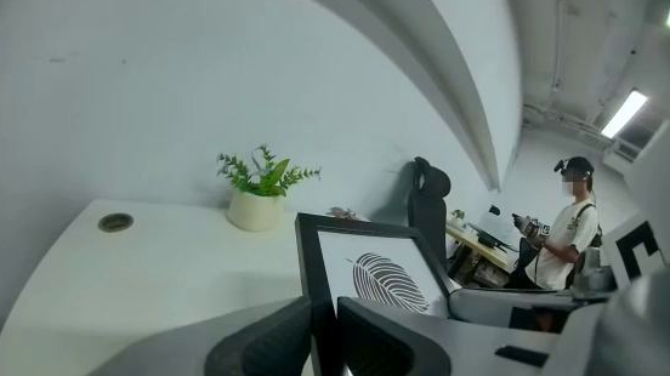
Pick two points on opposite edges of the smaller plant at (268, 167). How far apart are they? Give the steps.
Real span ~ 9.8 cm
Edges: (268, 151), (268, 195)
Span in the image = 195 - 151 = 44 px
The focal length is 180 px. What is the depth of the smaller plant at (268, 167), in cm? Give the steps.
Depth = focal length * real span / span in the image = 180 * 9.8 / 44 = 40.1 cm
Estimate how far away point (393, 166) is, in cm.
75.5
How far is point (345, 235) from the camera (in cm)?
15.1
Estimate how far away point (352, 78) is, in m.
0.472
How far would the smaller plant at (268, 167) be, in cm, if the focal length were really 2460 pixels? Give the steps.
Depth = focal length * real span / span in the image = 2460 * 9.8 / 44 = 547.9 cm
